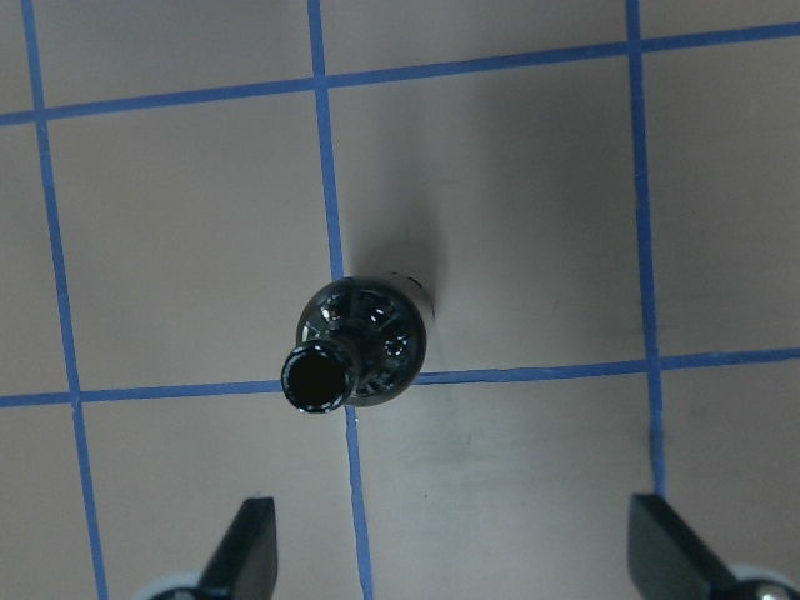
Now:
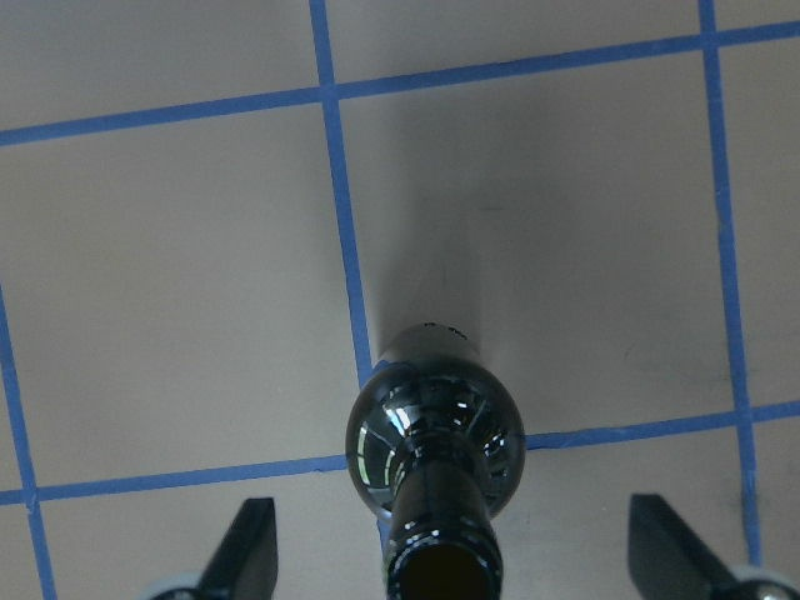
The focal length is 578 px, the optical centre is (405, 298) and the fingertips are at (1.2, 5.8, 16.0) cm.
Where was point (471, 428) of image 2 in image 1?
[383, 327]
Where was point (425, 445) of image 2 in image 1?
[341, 328]
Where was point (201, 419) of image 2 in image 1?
[212, 343]
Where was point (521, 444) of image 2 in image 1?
[420, 347]
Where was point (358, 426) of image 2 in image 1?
[303, 326]
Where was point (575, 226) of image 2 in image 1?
[516, 199]
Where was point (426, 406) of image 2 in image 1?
[352, 309]
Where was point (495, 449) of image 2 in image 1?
[399, 346]
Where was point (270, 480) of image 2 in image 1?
[262, 395]
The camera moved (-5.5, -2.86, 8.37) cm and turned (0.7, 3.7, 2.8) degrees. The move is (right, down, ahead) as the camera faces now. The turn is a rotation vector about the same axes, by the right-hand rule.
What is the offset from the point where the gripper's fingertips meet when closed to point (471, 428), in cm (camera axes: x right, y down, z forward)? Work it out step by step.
Match in image 1: (383, 327)
Lens distortion: small
Corrected for the turn = (383, 327) rotated by (-0.7, -3.7, -2.8) degrees = (347, 336)
Disparity in x = 347 - 471 = -124 px
Pixels from centre = 347 - 405 = -58 px
Depth = (focal length * move right - pixels from centre * move ahead) / disparity = (578 * (-5.5) - (-58) * 8.37) / (-124) = (-3179 - (-485.46)) / (-124) = -2693.54 / (-124) = 21.7 cm
Right of the camera = (x - centre x) * depth / focal length = (471 - 405) * 21.7 / 578 = 2.5 cm
Down from the camera = (y - centre y) * depth / focal length = (428 - 298) * 21.7 / 578 = 4.9 cm
From the fingertips = (right, down, depth) - fingertips = (2.5, 4.9, 21.7) - (1.2, 5.8, 16.0) = (1.3, -0.9, 5.7) cm
If I closed now, would that point be between the fingertips? no
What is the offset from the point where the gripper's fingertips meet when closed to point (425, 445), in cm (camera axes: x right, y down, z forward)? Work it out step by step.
Match in image 1: (341, 328)
Lens distortion: small
Corrected for the turn = (341, 328) rotated by (-0.7, -3.7, -2.8) degrees = (305, 339)
Disparity in x = 305 - 425 = -120 px
Pixels from centre = 305 - 405 = -100 px
Depth = (focal length * move right - pixels from centre * move ahead) / disparity = (578 * (-5.5) - (-100) * 8.37) / (-120) = (-3179 - (-837)) / (-120) = -2342 / (-120) = 19.5 cm
Right of the camera = (x - centre x) * depth / focal length = (425 - 405) * 19.5 / 578 = 0.7 cm
Down from the camera = (y - centre y) * depth / focal length = (445 - 298) * 19.5 / 578 = 5.0 cm
From the fingertips = (right, down, depth) - fingertips = (0.7, 5.0, 19.5) - (1.2, 5.8, 16.0) = (-0.5, -0.8, 3.5) cm
If I closed now, would that point be between the fingertips? no
